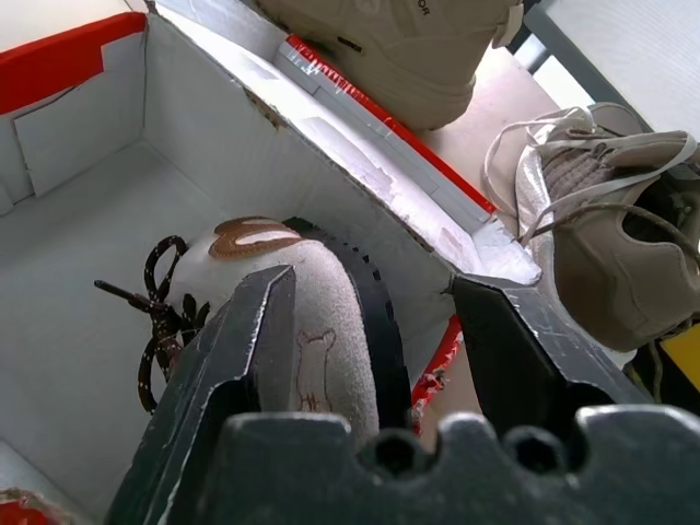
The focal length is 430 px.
Q: What's the distance to the spot at (399,20) from the camera position? Reply in plain English.
A: Measured from the camera, the spot at (399,20) is 9.8 inches away.
Q: How far does the spot at (256,257) lie from the point of view of this shot? Reply in plain English.
A: The depth of the spot at (256,257) is 5.3 inches.
Q: Has the spot at (308,247) got more than 2.1 inches of space between it and the camera?
A: yes
Q: Using depth, how far is the spot at (256,257) from the spot at (399,20)? Reply in plain English.
A: Taking depth into account, the spot at (256,257) and the spot at (399,20) are 7.5 inches apart.
Q: i need the depth for the spot at (397,93)
Reply in plain English.
A: The range from the camera to the spot at (397,93) is 11.7 inches.
Q: The spot at (30,121) or the spot at (148,65), farther from camera? Reply in plain English.
A: Of the spot at (30,121) and the spot at (148,65), the more remote from the camera is the spot at (148,65).
